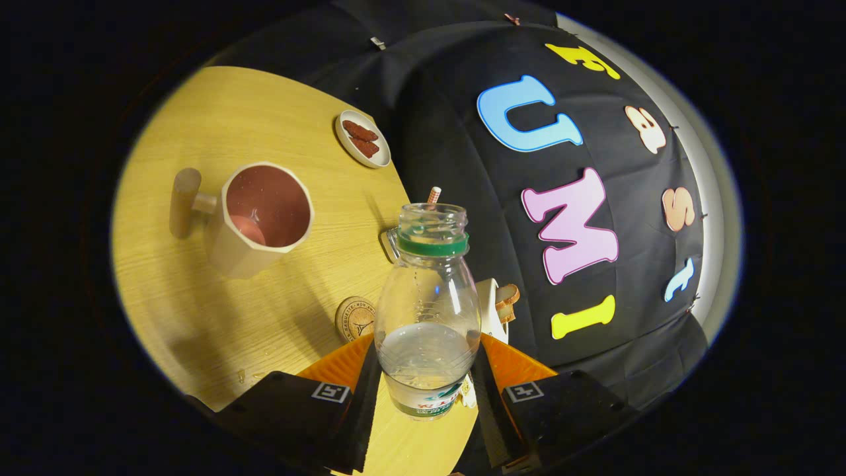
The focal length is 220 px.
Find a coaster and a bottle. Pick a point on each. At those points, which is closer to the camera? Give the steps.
Coaster: pixel (354, 318), depth ≈ 27.3 cm
Bottle: pixel (428, 310), depth ≈ 9.3 cm
Depths: 9.3 < 27.3
Closer: bottle
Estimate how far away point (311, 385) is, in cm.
6.3
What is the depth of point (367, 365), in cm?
9.5
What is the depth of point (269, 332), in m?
0.164
